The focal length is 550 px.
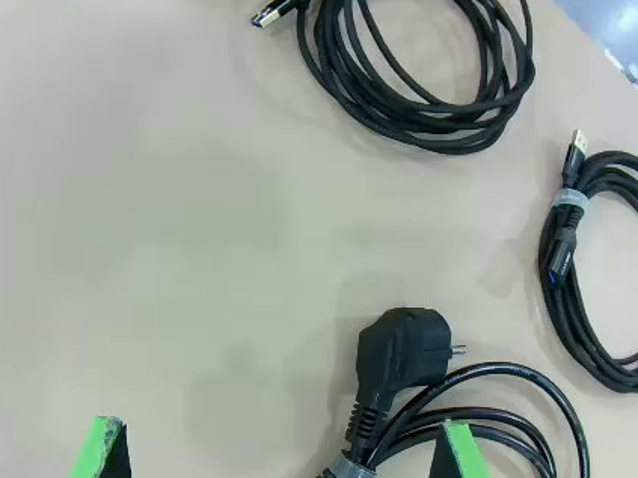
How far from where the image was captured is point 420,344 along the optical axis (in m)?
0.238

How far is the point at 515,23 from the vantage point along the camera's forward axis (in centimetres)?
34.2

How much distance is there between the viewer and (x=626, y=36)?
1.627 metres

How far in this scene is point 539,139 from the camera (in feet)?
1.063

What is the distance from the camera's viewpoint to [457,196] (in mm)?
297

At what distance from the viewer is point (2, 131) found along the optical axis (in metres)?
0.236

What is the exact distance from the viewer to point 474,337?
0.924 ft

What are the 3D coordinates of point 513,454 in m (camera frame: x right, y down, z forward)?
(0.111, 0.117, 0.275)

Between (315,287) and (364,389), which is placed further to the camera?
(315,287)

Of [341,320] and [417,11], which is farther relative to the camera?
[417,11]

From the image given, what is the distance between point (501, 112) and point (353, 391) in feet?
0.600

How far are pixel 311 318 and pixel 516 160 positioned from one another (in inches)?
6.30

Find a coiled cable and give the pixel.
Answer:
[365, 424]

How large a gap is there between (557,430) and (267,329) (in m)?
0.182

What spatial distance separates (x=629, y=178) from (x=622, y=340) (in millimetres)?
107

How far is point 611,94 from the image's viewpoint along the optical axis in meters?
0.358

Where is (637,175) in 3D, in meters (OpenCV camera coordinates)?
(0.229, -0.049, 0.345)

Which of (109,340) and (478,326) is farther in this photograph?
(478,326)
